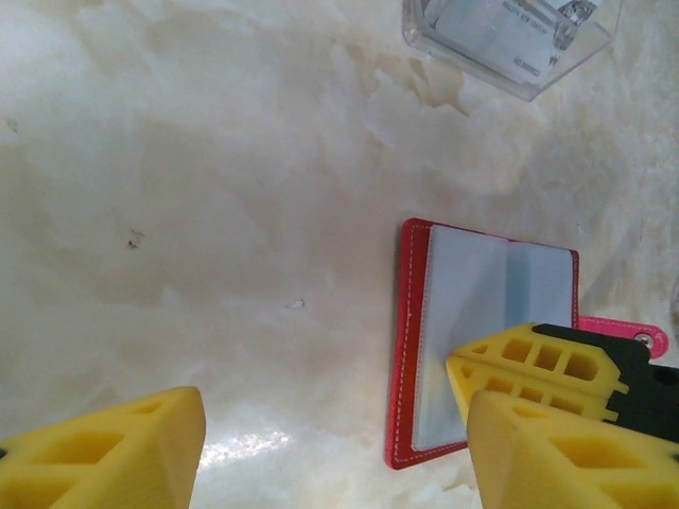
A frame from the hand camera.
the pale VIP card located at (517, 37) lateral position vs fingertips (m):
right 0.088
remaining gripper advance to the pale VIP card located at (517, 37) (m):
0.159
the pale VIP card located at (517, 37) vert. offset from the gripper axis, wrist cam (m):
up 0.080
